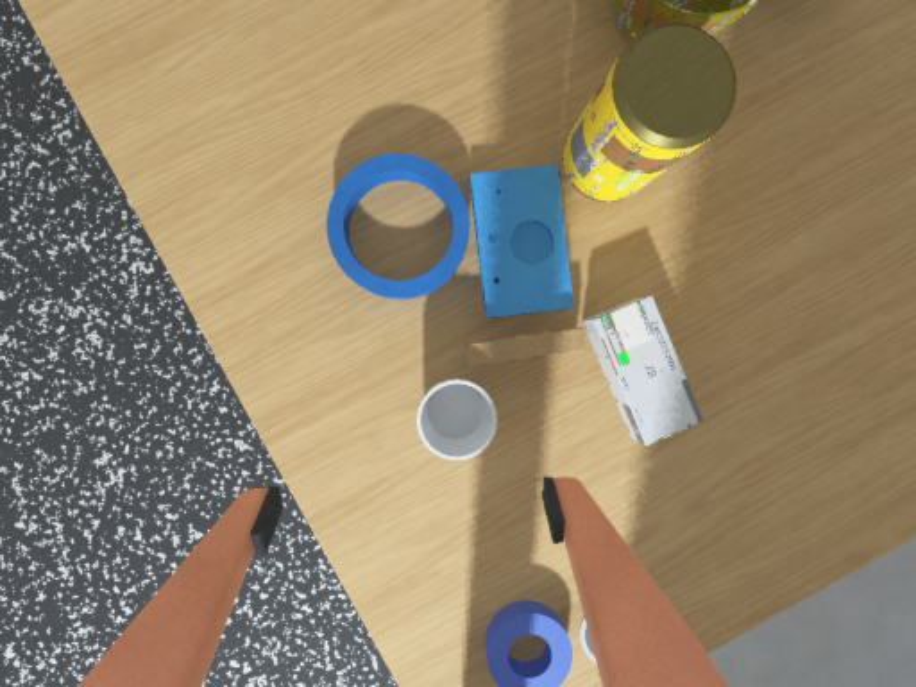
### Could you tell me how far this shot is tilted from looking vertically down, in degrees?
2 degrees

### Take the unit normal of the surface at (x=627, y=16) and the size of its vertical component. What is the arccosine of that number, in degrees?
78 degrees

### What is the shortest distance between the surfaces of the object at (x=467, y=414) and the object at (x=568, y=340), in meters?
0.010 m

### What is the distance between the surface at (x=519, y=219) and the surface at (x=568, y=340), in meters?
0.094 m

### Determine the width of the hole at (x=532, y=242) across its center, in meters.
0.032 m

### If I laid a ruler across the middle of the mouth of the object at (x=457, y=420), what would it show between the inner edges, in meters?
0.049 m

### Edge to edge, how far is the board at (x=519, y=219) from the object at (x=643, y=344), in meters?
0.013 m

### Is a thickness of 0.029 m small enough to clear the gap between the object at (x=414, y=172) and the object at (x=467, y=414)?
yes

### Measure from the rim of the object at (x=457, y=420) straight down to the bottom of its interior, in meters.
0.042 m

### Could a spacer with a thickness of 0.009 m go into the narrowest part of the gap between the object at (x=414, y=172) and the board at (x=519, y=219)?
no

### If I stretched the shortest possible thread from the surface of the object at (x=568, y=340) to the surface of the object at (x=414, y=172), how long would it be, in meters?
0.045 m

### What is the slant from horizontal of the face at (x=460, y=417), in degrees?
0 degrees

